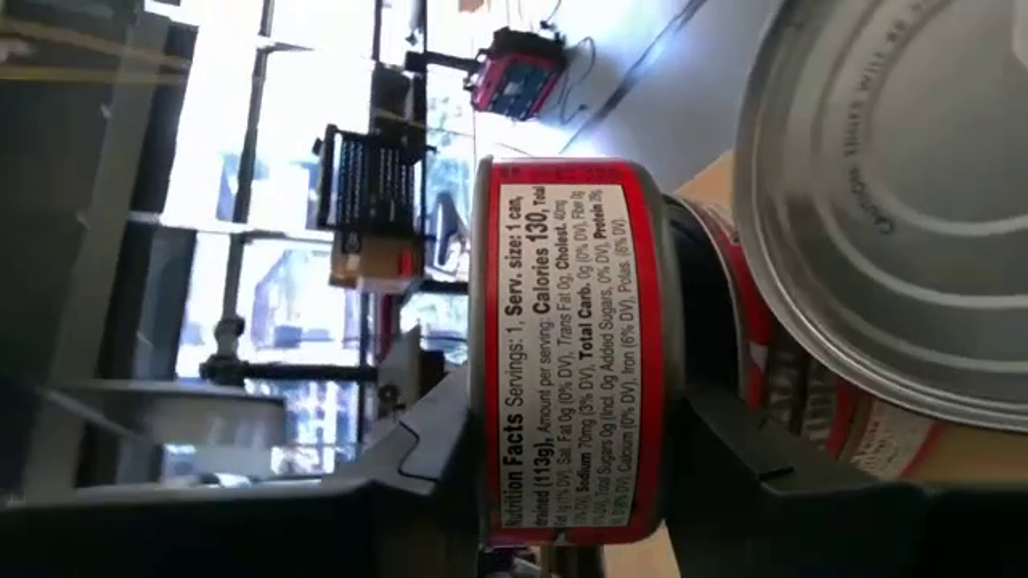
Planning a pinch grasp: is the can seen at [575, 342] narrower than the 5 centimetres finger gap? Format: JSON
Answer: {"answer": true}
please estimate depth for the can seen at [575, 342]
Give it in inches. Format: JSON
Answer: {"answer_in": 3.2}
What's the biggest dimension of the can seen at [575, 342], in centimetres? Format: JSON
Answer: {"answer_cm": 6.9}
